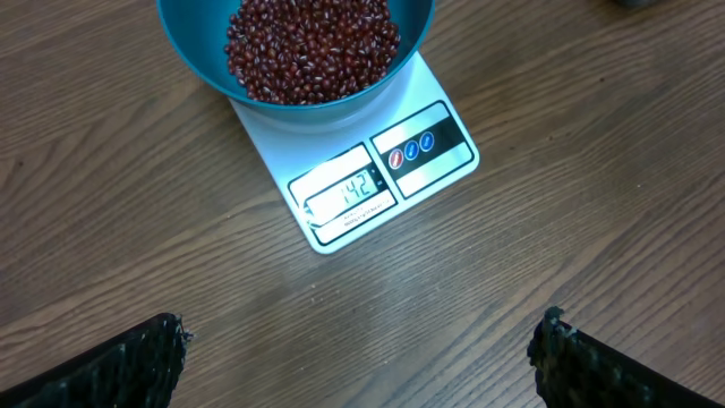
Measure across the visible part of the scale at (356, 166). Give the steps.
Real size: about 15.1 cm
Edges: (275, 180), (440, 88)
Size in pixels = sqrt((440 - 275)^2 + (180 - 88)^2) = 189 px
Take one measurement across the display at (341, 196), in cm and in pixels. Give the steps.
Real size: about 5.2 cm
Edges: (312, 213), (372, 180)
Size in pixels = sqrt((372 - 312)^2 + (213 - 180)^2) = 68 px
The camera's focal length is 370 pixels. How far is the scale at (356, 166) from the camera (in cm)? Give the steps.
Distance = focal length * real size / size in pixels = 370 * 15.1 / 189 = 29.6 cm
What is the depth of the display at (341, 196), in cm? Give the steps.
Distance = focal length * real size / size in pixels = 370 * 5.2 / 68 = 28.3 cm
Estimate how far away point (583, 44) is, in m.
0.33
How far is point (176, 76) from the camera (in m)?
0.32
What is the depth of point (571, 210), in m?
0.31
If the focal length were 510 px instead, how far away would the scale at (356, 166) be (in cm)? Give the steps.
Distance = focal length * real size / size in pixels = 510 * 15.1 / 189 = 40.7 cm
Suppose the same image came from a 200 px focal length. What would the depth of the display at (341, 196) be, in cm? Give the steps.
Distance = focal length * real size / size in pixels = 200 * 5.2 / 68 = 15.3 cm
